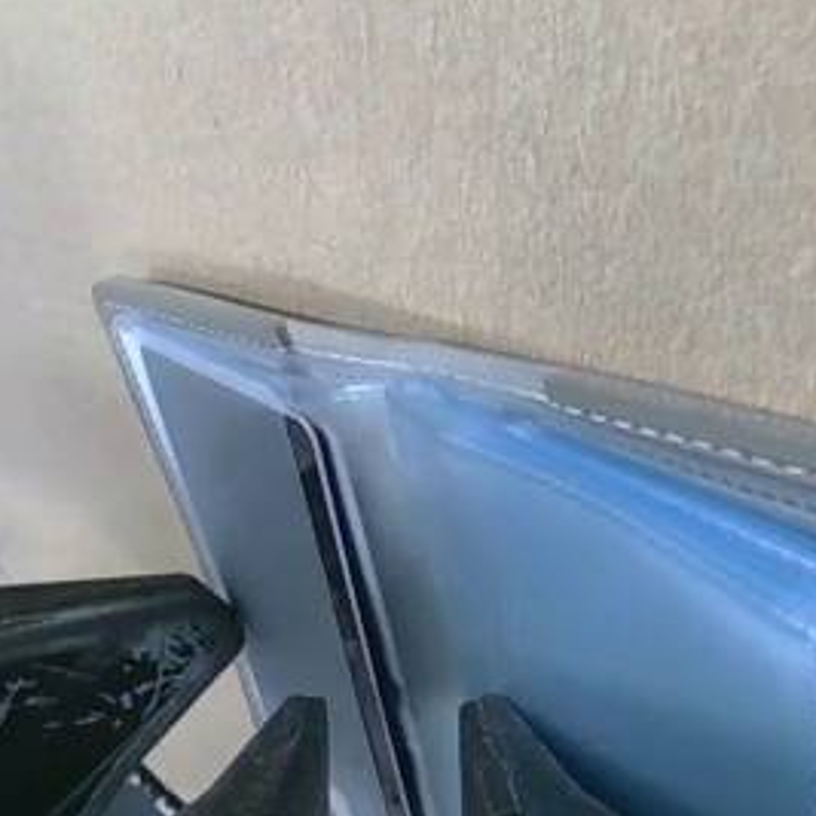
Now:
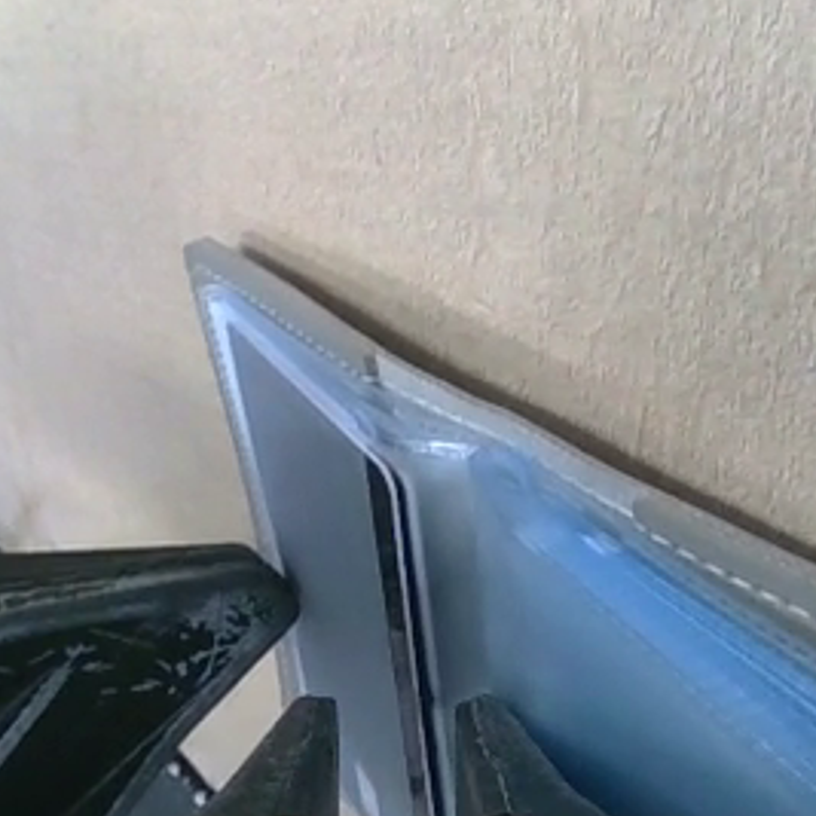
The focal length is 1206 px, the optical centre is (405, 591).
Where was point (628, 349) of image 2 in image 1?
[442, 262]
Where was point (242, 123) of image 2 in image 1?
[101, 110]
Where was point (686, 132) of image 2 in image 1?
[455, 40]
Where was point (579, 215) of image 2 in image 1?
[383, 139]
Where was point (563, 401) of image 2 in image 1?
[399, 326]
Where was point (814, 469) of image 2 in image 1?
[608, 344]
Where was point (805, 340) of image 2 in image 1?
[580, 220]
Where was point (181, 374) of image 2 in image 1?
[86, 372]
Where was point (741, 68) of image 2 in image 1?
out of view
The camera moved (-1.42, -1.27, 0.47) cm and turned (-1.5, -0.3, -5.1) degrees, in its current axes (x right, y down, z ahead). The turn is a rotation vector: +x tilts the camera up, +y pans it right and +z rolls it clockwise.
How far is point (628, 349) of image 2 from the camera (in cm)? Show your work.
In image 1: (442, 262)
Lens distortion: small
Without the rotation = (442, 262) rotated by (1.5, 0.3, 5.1) degrees = (479, 233)
Parallax in x = 479 - 628 = -149 px
Pixels from centre = 479 - 405 = 74 px
Depth = (focal length * move right - pixels from centre * move ahead) / parallax = (1206 * (-1.42) - 74 * 0.47) / (-149) = (-1712.52 - 34.78) / (-149) = -1747.3 / (-149) = 11.7 cm
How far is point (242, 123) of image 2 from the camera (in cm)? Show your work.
In image 1: (101, 110)
Lens distortion: small
Without the rotation = (101, 110) rotated by (1.5, 0.3, 5.1) degrees = (150, 48)
Parallax in x = 150 - 242 = -92 px
Pixels from centre = 150 - 405 = -255 px
Depth = (focal length * move right - pixels from centre * move ahead) / parallax = (1206 * (-1.42) - (-255) * 0.47) / (-92) = (-1712.52 - (-119.85)) / (-92) = -1592.67 / (-92) = 17.3 cm
